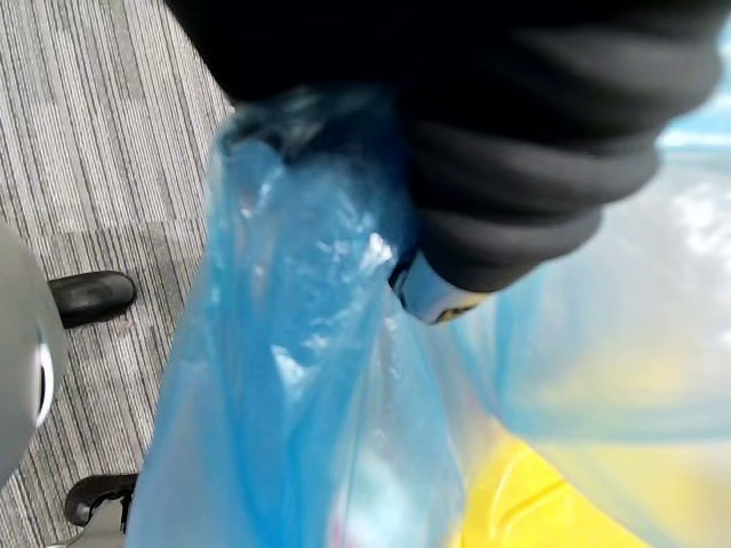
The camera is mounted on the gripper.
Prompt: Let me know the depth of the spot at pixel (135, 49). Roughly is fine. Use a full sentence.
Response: From where the picture was taken, the spot at pixel (135, 49) is about 55 cm away.

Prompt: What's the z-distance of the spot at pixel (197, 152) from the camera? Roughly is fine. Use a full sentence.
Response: Along the camera's viewing axis, the spot at pixel (197, 152) is 58 cm out.

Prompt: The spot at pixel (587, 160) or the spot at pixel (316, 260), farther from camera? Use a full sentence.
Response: Between the spot at pixel (587, 160) and the spot at pixel (316, 260), the object deeper in the scene is the spot at pixel (316, 260).

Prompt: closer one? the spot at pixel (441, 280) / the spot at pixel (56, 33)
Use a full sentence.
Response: Between the spot at pixel (441, 280) and the spot at pixel (56, 33), the one more in the foreground is the spot at pixel (441, 280).

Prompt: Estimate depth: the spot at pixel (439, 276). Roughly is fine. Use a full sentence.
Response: The camera's distance to the spot at pixel (439, 276) comes out to 8 cm.

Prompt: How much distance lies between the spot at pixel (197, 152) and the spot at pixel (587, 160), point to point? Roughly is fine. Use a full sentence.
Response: The spot at pixel (587, 160) lies at a distance from the spot at pixel (197, 152) of about 66 cm.

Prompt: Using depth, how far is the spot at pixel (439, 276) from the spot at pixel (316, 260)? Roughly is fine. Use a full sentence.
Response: The distance separating the spot at pixel (439, 276) and the spot at pixel (316, 260) is roughly 3 cm.

